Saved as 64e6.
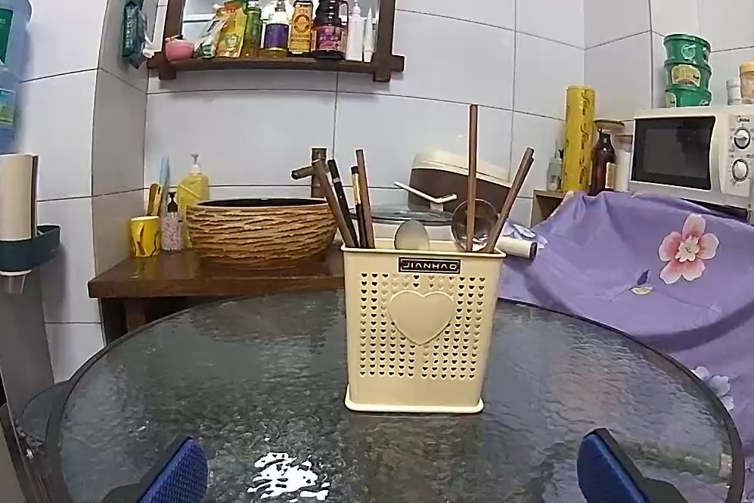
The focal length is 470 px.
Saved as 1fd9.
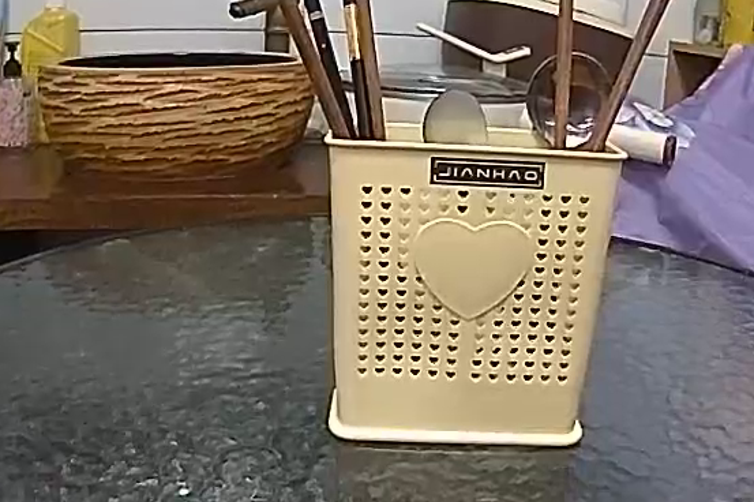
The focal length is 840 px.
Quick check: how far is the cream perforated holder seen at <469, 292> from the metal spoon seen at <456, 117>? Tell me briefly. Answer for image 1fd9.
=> About 85 millimeters apart.
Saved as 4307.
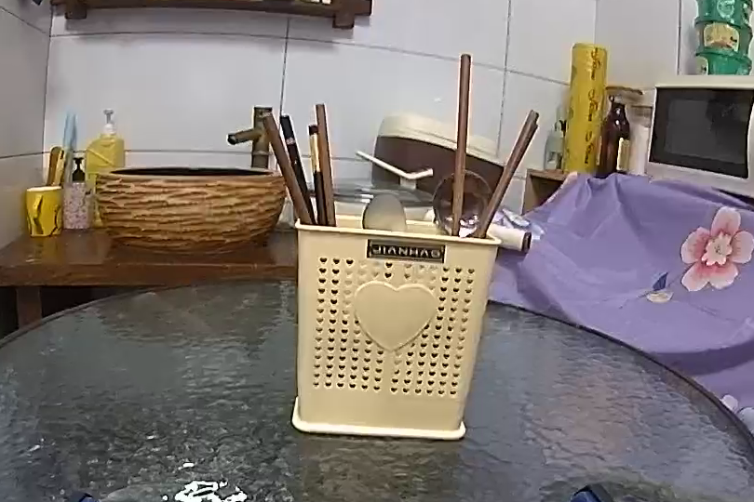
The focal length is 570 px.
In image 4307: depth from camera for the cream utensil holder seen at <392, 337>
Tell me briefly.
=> I'd say 407 millimeters.
